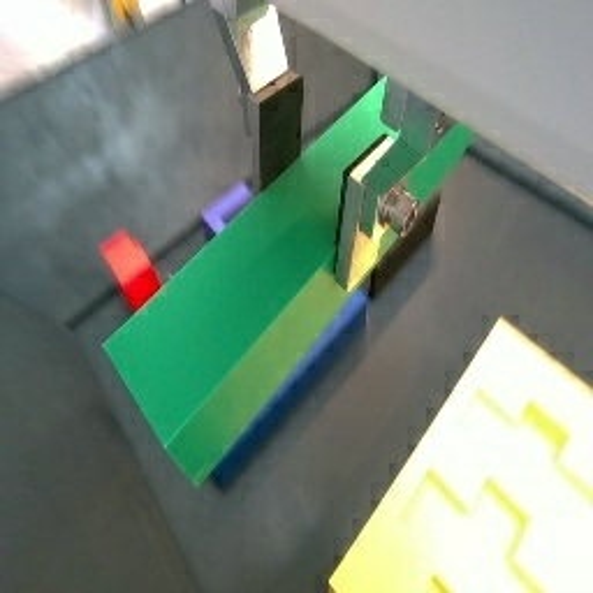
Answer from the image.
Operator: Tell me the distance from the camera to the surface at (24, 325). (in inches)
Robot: Approximately 15.1 inches.
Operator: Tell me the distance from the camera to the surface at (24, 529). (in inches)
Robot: Approximately 9.7 inches.
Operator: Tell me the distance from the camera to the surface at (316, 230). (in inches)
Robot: Approximately 5.3 inches.
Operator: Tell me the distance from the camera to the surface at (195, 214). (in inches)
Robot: Approximately 19.5 inches.
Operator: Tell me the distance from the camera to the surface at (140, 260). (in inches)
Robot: Approximately 13.3 inches.
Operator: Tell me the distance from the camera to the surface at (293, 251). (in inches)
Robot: Approximately 5.1 inches.
